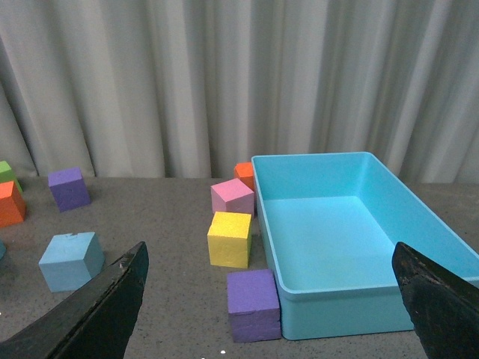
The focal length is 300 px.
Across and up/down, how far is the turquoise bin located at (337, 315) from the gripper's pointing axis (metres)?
Right by 0.101 metres; down by 0.226 metres.
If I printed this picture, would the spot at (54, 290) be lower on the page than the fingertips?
Yes.
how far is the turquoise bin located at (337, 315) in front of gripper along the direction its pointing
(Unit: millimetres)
139 millimetres.
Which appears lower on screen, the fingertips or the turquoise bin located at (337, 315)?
The turquoise bin located at (337, 315).
